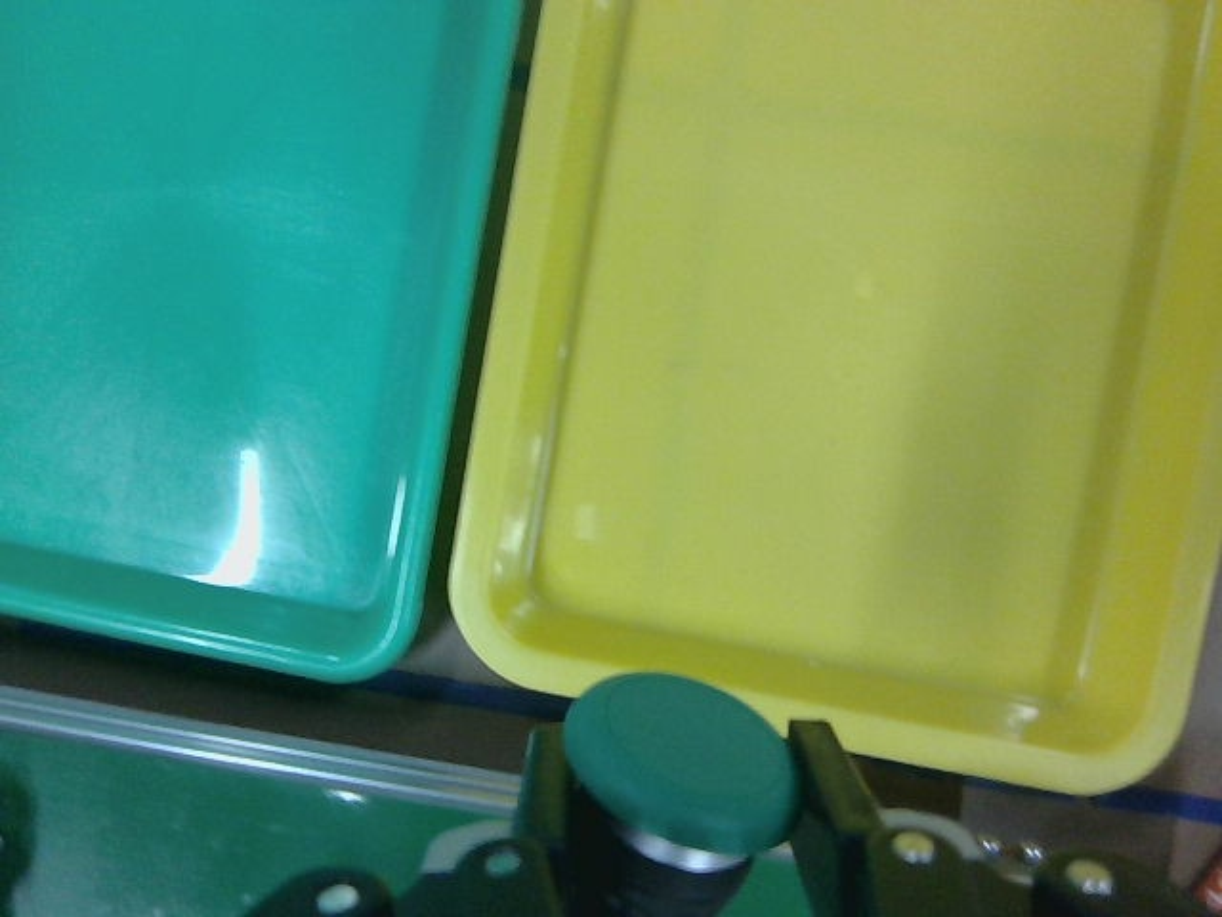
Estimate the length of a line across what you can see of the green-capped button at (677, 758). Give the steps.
Real span: about 3.9 cm
Edge pixels: (567, 715), (795, 804)
Apparent span = sqrt((795 - 567)^2 + (804 - 715)^2) = 245 px
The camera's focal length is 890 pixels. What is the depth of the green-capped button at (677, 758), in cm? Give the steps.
Depth = focal length * real span / apparent span = 890 * 3.9 / 245 = 14.2 cm
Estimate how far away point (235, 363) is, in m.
0.344
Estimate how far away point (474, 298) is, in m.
0.332
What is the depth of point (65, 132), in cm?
34.3
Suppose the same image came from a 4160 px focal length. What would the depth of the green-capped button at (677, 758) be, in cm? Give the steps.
Depth = focal length * real span / apparent span = 4160 * 3.9 / 245 = 66.2 cm
